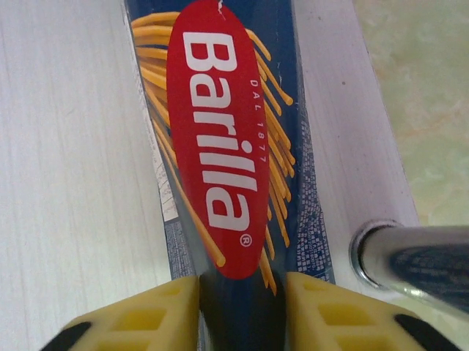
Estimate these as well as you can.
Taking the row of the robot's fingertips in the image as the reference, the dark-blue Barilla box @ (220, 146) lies above it.
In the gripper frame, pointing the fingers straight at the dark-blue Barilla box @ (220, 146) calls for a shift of 1 cm to the left and 4 cm up.
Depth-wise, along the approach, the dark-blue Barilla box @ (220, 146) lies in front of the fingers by 1 cm.
